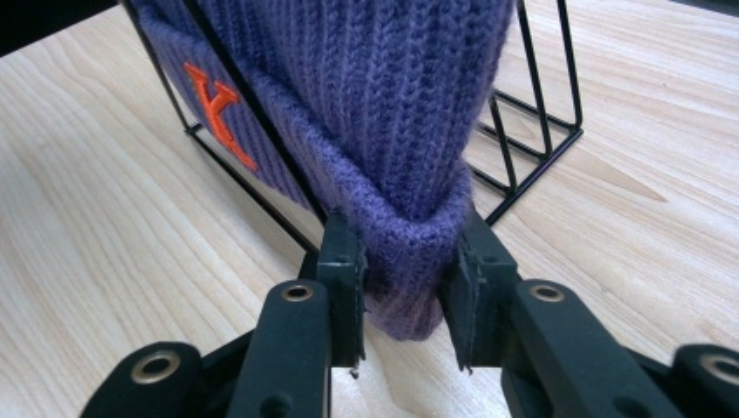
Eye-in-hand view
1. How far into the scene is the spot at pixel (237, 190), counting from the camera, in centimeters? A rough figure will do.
Looks like 22 cm.
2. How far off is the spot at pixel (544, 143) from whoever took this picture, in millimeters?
It's 200 mm away.
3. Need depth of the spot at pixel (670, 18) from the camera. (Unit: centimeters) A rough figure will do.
Looks like 27 cm.
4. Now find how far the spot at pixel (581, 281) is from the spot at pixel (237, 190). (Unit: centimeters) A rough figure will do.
They're about 18 cm apart.
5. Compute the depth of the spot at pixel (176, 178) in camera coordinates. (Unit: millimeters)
It's 233 mm away.
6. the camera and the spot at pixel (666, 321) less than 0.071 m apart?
no
